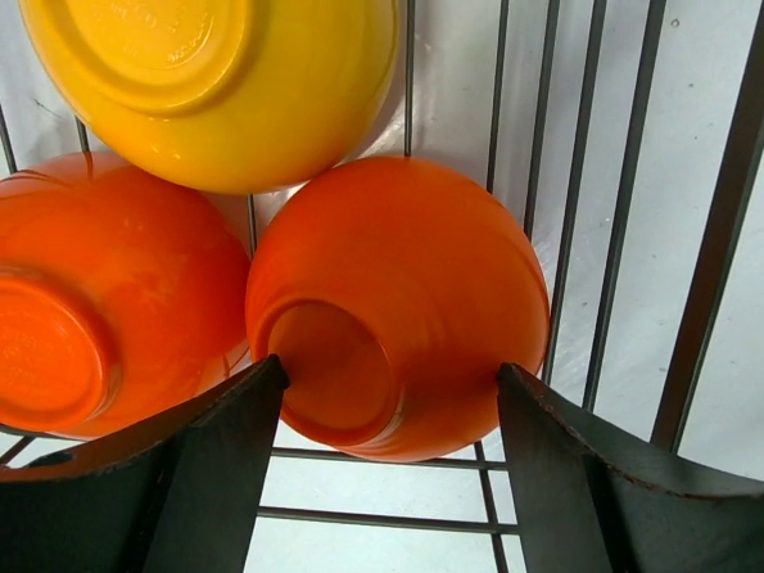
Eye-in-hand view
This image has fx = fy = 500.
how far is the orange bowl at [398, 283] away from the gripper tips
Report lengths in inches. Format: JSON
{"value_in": 1.1}
